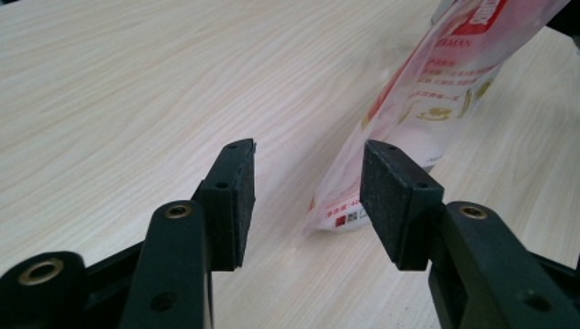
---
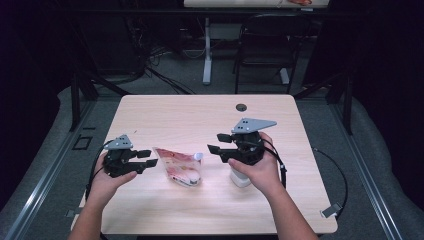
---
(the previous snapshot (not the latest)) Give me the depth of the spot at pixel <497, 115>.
about 0.332 metres
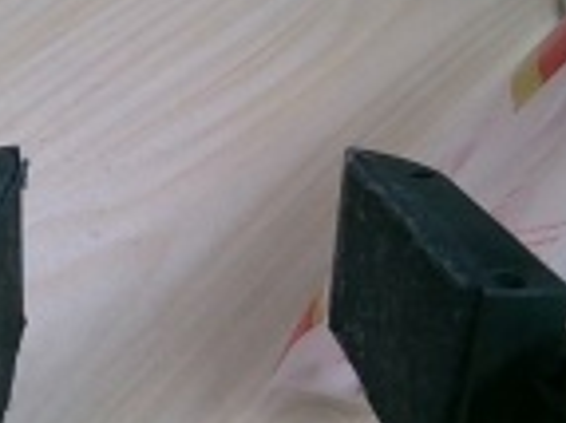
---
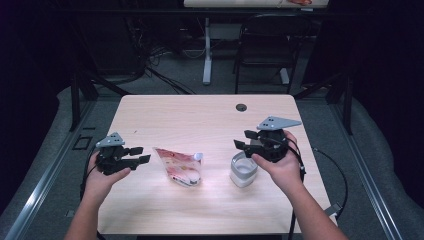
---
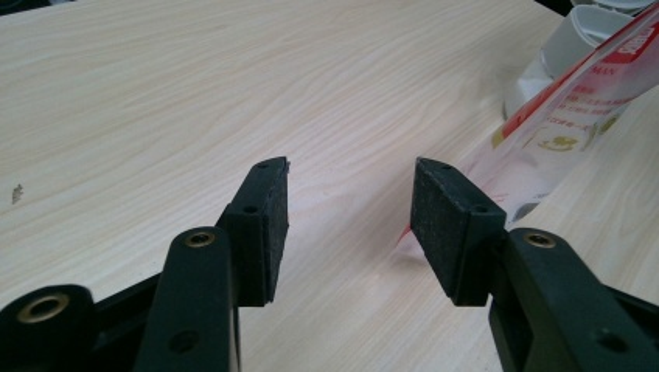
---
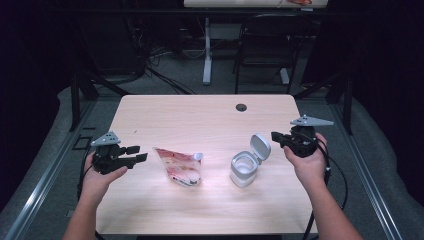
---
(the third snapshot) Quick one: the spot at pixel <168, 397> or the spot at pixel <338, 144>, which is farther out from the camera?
the spot at pixel <338, 144>
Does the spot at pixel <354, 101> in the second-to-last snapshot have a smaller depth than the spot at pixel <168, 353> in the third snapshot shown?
no
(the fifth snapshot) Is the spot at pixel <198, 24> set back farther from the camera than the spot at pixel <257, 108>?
yes
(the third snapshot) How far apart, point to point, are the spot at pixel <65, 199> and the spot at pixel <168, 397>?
about 0.070 metres
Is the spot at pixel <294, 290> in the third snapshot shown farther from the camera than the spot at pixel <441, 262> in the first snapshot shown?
yes
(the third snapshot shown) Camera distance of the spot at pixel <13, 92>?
about 0.274 metres
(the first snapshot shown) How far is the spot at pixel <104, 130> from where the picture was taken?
about 0.257 metres
